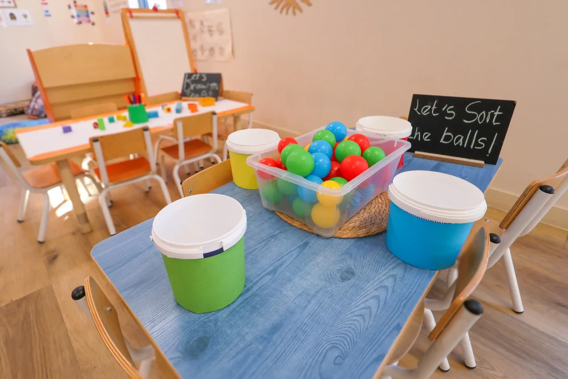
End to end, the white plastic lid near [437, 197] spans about 8.4 inches.
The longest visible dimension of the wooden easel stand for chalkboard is 9.4 inches.
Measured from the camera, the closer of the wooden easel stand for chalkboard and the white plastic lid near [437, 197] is the white plastic lid.
